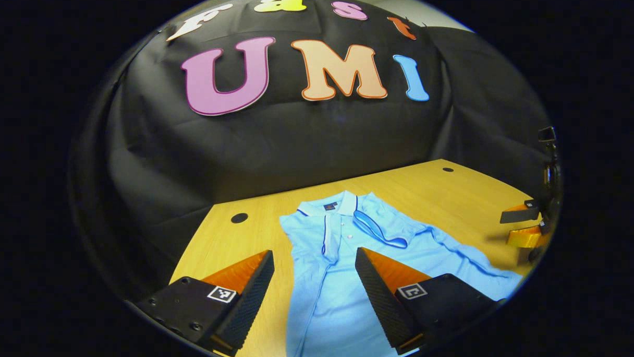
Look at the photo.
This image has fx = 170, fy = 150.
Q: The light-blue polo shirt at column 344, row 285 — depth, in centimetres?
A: 20.6 cm
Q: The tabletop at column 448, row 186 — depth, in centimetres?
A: 43.4 cm
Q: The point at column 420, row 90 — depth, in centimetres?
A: 53.2 cm
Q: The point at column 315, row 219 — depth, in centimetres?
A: 39.8 cm
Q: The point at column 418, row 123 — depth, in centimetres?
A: 59.1 cm
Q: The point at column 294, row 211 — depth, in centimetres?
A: 44.9 cm
